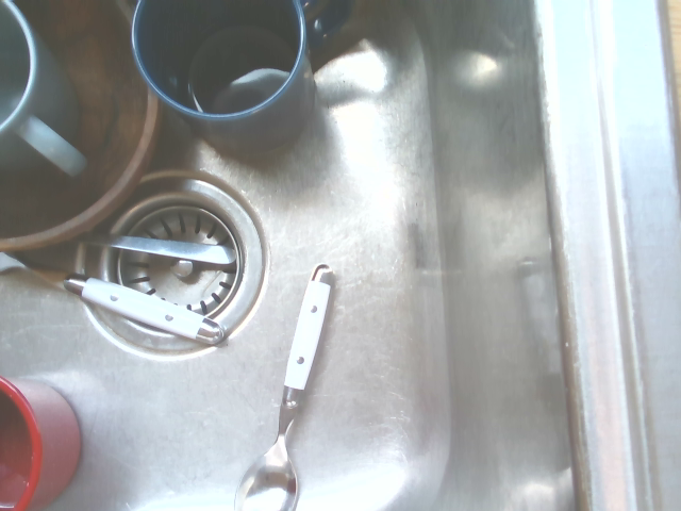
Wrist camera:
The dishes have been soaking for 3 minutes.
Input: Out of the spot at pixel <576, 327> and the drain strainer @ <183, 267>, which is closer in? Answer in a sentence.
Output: Looking at the spot at pixel <576, 327> and the drain strainer @ <183, 267>, what sits nearer the lens is the spot at pixel <576, 327>.
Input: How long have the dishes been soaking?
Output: The dishes have been soaking for 3 minutes.
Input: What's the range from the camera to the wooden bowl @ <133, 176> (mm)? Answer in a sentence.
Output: The depth of the wooden bowl @ <133, 176> is 385 mm.
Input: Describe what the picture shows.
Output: Several mugs, a round brown dish and some white-handled cutlery are sitting in a metal sink with a drain.
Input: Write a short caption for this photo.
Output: Dishes and cutlery waiting in a kitchen sink.
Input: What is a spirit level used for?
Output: A spirit level is used to check whether a surface is level or upright.
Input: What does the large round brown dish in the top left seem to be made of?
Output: Dark brown wood
